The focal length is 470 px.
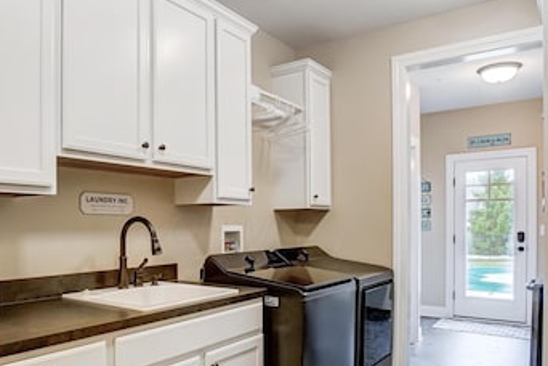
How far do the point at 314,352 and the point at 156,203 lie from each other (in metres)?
1.16

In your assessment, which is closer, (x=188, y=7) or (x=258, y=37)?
(x=188, y=7)

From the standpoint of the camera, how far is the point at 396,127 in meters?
3.56

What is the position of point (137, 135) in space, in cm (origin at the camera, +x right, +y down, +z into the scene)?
(-61, -20, 203)

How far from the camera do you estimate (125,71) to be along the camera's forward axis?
1998 millimetres

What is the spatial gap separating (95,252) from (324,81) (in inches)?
89.0

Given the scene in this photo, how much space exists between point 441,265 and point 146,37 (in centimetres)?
526

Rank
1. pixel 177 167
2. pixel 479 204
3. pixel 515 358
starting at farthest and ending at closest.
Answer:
pixel 479 204, pixel 515 358, pixel 177 167

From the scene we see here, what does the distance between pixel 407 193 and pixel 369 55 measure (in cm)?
105

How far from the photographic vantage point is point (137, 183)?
8.01ft

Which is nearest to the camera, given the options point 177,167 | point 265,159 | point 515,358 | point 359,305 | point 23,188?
point 23,188

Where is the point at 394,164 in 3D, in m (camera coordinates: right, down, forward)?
(0.84, -0.12, 3.54)

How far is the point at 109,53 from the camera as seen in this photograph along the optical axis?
1.94 metres

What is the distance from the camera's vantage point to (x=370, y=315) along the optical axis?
3.05m

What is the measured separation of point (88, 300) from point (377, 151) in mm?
2403

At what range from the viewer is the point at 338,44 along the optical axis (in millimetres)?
3824

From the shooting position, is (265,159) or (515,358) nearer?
(265,159)

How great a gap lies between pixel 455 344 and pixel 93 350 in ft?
14.0

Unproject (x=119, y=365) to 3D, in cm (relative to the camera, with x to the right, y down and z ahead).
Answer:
(-54, 63, 153)

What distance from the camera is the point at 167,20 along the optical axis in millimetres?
2236

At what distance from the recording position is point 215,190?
251cm

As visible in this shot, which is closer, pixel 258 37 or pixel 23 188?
pixel 23 188

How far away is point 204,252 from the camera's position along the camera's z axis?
289cm
